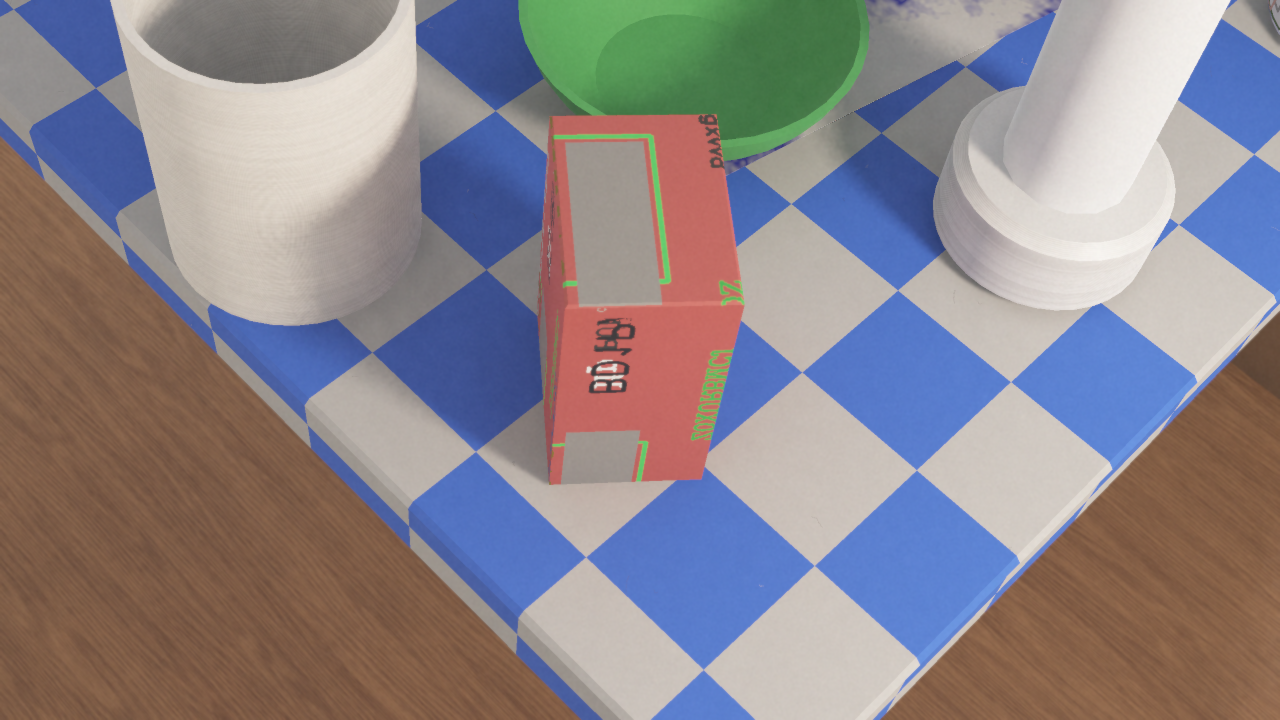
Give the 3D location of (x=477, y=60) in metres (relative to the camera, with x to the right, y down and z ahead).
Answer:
(-0.056, -0.104, 0.583)

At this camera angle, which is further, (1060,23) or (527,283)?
(527,283)

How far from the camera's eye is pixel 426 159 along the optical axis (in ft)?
1.827

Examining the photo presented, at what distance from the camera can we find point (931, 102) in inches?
23.26

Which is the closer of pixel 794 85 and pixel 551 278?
pixel 551 278

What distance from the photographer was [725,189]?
0.442m

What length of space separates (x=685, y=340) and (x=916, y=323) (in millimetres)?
130

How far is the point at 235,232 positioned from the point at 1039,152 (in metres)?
0.241

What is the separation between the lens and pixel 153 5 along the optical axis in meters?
0.474

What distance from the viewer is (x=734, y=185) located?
1.846 feet

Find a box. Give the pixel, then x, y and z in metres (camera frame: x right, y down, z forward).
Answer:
(635,296), at (-0.001, -0.016, 0.420)

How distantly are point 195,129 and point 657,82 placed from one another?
0.610 feet

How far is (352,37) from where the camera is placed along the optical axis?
0.513 m

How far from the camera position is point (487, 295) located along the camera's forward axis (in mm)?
530

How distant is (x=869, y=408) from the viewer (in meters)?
0.519

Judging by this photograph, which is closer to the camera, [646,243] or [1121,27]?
[646,243]

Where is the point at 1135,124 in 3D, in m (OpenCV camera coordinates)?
(0.144, -0.069, 0.489)

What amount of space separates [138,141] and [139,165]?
0.40 inches
